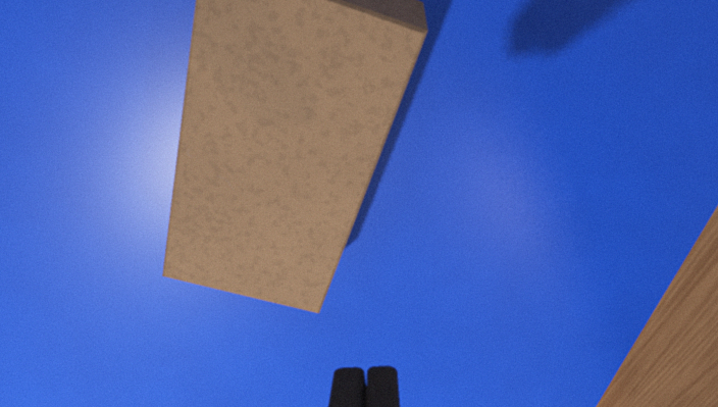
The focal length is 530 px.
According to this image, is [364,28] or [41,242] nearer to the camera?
[364,28]

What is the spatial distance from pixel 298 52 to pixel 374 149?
0.101 ft

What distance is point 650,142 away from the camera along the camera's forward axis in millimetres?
158

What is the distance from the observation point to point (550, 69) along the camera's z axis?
0.15 meters

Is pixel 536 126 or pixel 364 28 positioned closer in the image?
pixel 364 28

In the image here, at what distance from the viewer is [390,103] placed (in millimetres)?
129

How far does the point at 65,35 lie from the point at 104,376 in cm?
15.6

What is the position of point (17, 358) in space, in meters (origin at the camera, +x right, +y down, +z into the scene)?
(-0.147, 0.067, 0.235)

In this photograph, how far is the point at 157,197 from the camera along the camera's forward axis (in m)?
0.18

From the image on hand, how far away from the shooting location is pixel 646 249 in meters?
0.18

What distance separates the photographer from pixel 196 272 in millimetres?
166

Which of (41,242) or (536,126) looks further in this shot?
(41,242)

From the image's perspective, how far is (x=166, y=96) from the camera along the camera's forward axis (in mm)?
159

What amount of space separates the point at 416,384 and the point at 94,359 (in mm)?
140

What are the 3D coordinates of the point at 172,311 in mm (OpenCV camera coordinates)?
(-74, 43, 213)

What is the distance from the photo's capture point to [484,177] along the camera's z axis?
0.17 meters
